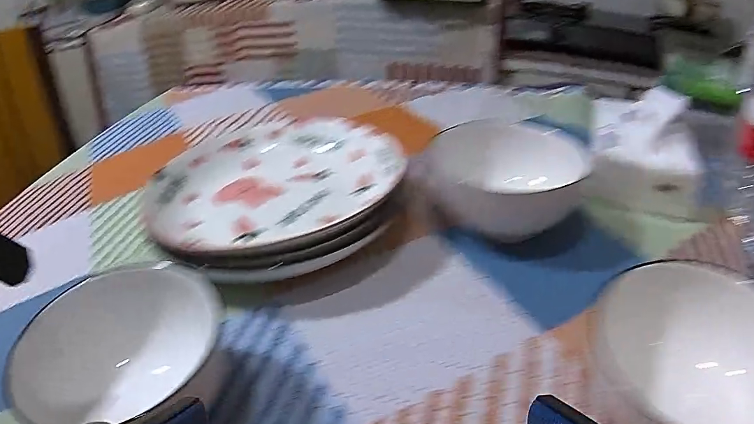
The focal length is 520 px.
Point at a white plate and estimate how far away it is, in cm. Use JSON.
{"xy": [258, 189], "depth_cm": 41.8}
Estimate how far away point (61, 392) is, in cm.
25.1
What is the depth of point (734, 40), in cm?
123.2
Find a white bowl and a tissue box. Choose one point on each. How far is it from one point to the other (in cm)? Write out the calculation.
White bowl: pixel (490, 154), depth ≈ 40.6 cm
Tissue box: pixel (646, 161), depth ≈ 37.6 cm
Gap in the image plane ≈ 12.8 cm
Depth gap = 40.6 - 37.6 = 3.0 cm
Straight-line distance = √(gap in the image plane² + depth gap²) = √(12.8² + 3.0²) = 13.1 cm
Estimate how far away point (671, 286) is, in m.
0.252
